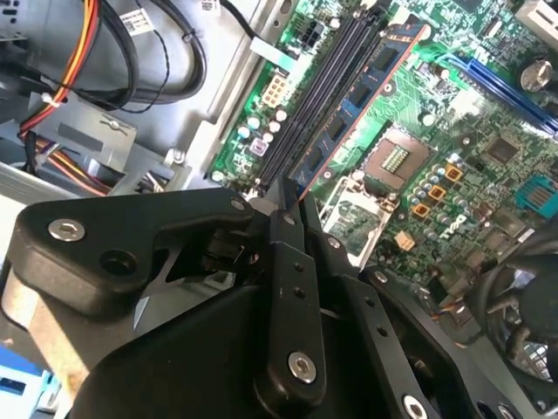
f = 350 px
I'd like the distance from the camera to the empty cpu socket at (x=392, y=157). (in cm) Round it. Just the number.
26
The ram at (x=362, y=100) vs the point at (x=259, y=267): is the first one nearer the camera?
no
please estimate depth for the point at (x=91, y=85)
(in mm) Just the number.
246
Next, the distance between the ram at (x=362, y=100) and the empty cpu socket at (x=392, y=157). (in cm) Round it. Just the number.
13
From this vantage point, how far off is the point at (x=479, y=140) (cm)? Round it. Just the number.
26
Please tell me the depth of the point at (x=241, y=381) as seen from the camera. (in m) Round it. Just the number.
0.06
